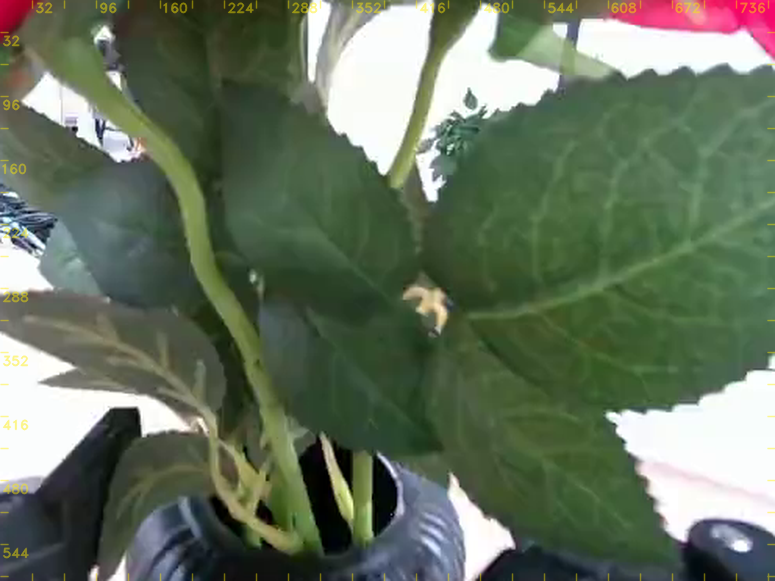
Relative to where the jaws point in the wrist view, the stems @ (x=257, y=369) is 2.1 cm up.
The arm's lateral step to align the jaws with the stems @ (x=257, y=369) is 1.3 cm to the left.
